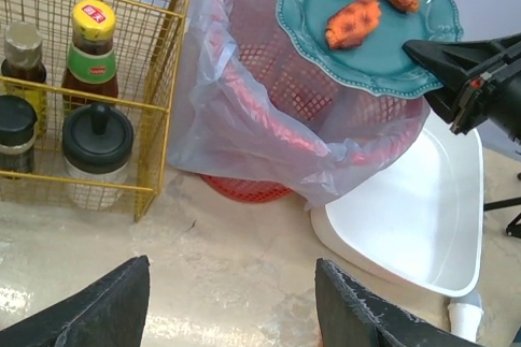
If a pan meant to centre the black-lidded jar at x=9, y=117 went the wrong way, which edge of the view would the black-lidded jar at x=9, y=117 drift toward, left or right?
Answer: left
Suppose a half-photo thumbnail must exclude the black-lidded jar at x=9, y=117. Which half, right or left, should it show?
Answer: right
